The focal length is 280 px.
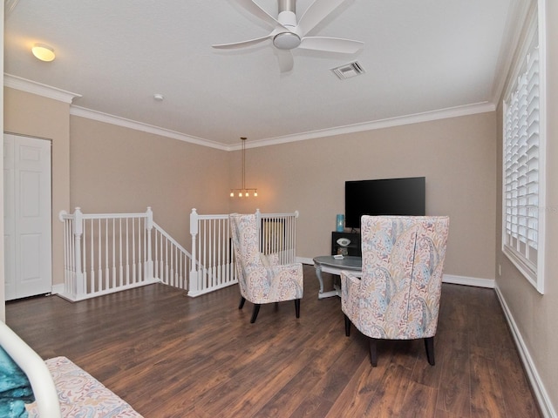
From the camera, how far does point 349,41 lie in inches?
84.4

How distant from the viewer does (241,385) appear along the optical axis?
1.92 m

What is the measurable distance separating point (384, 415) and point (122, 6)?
3.31m

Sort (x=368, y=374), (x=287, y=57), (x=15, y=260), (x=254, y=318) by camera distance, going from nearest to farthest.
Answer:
1. (x=368, y=374)
2. (x=287, y=57)
3. (x=254, y=318)
4. (x=15, y=260)

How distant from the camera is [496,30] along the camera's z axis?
2.40m

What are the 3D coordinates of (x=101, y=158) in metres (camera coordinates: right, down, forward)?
(-2.90, -0.82, 4.65)

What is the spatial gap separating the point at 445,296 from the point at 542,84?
2.89 m

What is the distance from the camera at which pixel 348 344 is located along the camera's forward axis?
2477 millimetres

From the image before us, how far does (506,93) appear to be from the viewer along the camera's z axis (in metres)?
3.14

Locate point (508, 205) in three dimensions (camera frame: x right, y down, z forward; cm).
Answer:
(243, -4, 301)

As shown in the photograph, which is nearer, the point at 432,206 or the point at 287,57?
the point at 287,57

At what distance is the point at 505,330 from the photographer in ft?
8.95

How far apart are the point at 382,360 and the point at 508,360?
98 centimetres

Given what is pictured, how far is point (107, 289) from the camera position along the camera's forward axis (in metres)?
3.88

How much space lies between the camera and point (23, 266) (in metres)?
3.56

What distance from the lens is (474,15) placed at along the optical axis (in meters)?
2.21

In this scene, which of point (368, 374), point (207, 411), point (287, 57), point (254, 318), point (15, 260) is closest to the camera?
point (207, 411)

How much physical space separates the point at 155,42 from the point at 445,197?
437cm

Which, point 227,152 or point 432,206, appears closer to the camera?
point 432,206

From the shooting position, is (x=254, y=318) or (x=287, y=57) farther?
(x=254, y=318)

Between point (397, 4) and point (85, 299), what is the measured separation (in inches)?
177

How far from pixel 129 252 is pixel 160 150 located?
201 centimetres

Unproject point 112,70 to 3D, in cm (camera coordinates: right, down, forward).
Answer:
(-183, -153, 313)
